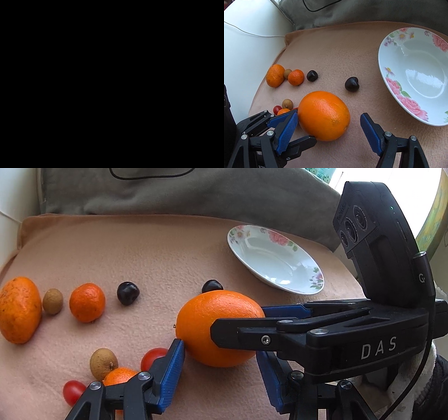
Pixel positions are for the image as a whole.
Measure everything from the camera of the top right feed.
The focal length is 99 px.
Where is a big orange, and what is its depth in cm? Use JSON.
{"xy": [324, 116], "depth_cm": 10.2}
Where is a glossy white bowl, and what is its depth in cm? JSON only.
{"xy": [391, 82], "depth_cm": 10.5}
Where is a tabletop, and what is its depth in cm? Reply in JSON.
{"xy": [343, 54], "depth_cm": 20.8}
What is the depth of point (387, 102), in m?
0.121
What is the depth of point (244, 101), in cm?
31.6
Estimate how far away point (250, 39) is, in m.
0.267
